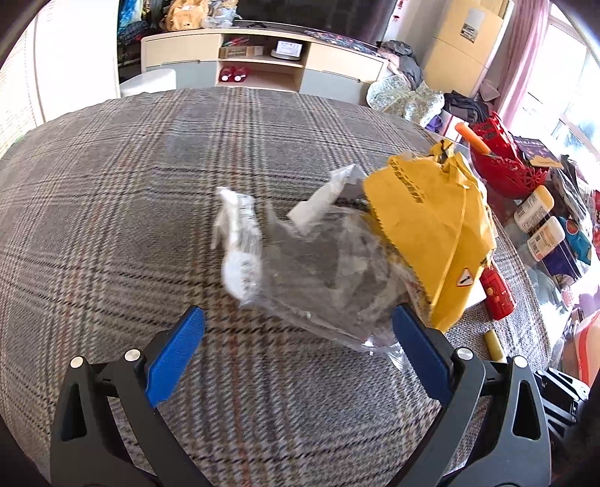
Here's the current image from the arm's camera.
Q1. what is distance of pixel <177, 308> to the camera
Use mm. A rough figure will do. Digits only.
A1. 116

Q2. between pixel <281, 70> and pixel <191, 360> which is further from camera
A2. pixel <281, 70>

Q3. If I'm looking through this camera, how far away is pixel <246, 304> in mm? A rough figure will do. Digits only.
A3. 129

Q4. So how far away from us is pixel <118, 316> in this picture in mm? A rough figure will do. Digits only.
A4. 101

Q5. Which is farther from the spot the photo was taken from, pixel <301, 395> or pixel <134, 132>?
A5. pixel <134, 132>

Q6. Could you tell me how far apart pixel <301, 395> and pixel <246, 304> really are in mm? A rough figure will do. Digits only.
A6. 61

